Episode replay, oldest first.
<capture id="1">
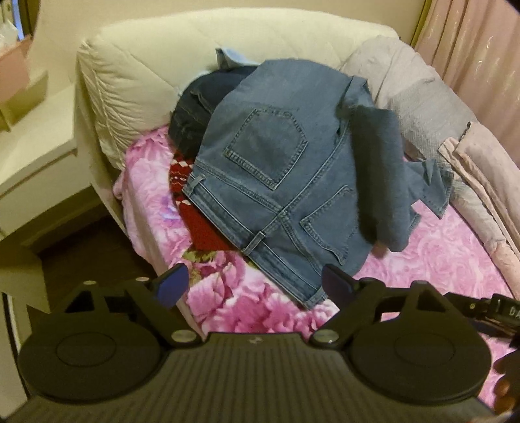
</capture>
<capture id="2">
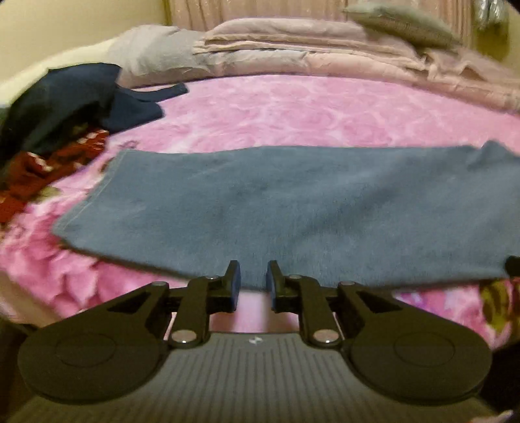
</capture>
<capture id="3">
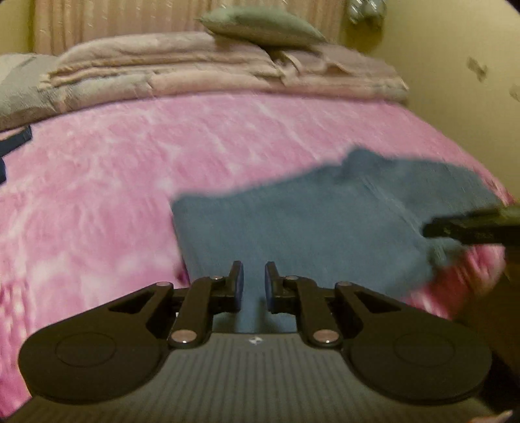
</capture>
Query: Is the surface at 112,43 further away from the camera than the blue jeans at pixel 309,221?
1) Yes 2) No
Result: 1)
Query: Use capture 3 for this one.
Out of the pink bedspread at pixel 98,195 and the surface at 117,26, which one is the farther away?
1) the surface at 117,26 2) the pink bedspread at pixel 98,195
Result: 1)
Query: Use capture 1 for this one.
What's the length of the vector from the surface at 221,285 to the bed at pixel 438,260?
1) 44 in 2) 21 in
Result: 2)
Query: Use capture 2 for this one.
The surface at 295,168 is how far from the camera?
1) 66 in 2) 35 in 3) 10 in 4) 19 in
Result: 3)
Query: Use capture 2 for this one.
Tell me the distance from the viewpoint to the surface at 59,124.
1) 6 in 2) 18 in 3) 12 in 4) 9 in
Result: 3)
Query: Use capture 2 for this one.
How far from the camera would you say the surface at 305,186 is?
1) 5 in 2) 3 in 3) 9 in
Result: 3)
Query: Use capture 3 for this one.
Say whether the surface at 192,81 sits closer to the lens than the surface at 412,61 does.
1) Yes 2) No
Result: 1)
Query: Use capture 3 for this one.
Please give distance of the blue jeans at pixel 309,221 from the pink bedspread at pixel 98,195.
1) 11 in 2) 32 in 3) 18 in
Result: 1)
